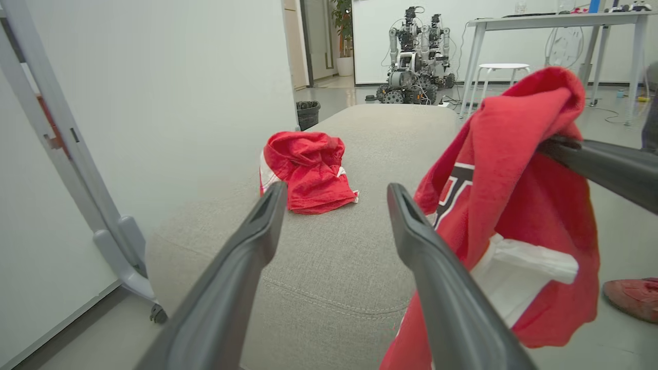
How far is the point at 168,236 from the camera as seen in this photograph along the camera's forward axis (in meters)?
0.448

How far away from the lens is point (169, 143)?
78.2 centimetres

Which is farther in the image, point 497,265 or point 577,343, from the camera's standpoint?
point 577,343

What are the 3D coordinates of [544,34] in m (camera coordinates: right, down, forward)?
(2.233, -1.483, 2.506)

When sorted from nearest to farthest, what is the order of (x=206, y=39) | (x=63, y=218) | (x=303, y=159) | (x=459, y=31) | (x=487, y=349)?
(x=487, y=349) < (x=303, y=159) < (x=63, y=218) < (x=206, y=39) < (x=459, y=31)

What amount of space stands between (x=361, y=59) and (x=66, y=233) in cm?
393.2

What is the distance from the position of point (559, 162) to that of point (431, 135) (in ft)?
2.054

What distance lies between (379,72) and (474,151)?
3.990m

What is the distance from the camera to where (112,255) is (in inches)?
25.91

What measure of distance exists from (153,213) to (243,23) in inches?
31.00

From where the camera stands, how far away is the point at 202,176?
2.966 feet

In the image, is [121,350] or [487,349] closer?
[487,349]

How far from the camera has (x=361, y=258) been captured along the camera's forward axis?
1.110ft

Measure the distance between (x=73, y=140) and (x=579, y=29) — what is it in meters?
3.412

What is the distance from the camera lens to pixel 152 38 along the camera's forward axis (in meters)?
0.695

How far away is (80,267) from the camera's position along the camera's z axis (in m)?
0.601

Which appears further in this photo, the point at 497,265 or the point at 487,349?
the point at 497,265

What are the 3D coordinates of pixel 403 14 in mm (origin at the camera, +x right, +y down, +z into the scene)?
(960, -2113, 3217)

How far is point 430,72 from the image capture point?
2.711 m

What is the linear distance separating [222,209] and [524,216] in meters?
0.444

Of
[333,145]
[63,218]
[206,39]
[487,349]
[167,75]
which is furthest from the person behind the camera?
[206,39]

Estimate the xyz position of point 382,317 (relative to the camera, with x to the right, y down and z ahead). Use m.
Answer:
(0.062, 0.163, 0.290)

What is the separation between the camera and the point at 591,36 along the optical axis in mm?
1935
